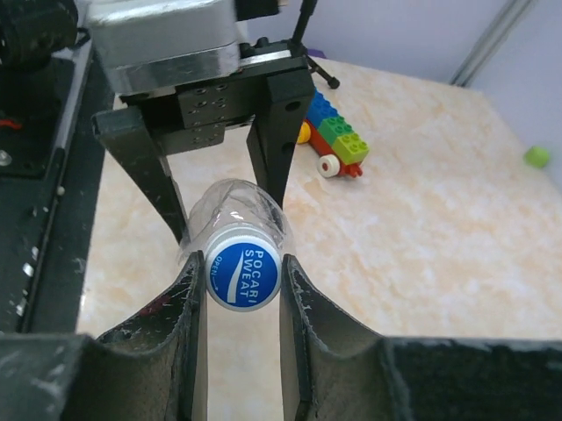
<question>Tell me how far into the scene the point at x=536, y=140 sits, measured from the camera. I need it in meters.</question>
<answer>Close to 0.703 m.</answer>
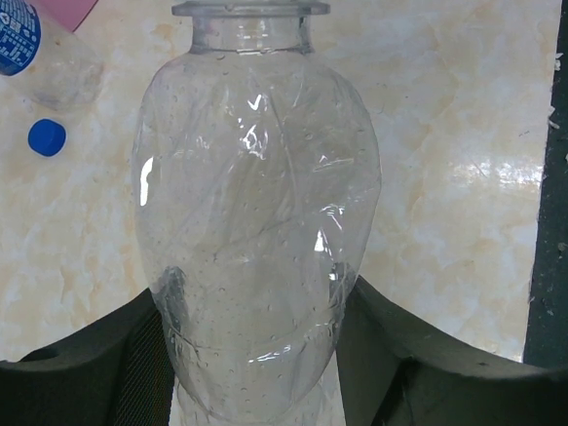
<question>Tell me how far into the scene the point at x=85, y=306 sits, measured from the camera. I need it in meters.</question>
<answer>Close to 0.303 m.</answer>
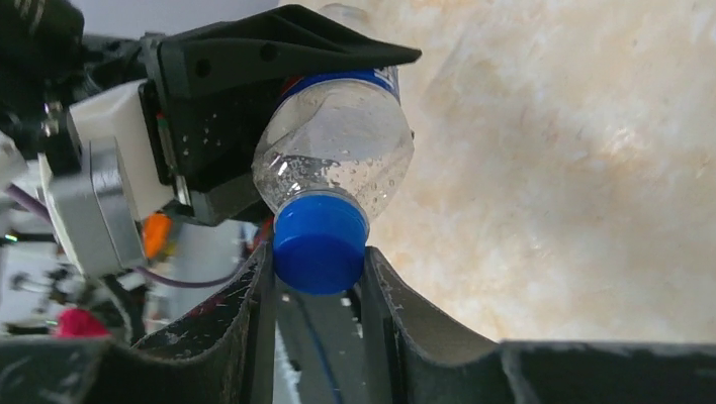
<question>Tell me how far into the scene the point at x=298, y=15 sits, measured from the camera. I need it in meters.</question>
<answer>Close to 0.228 m.</answer>
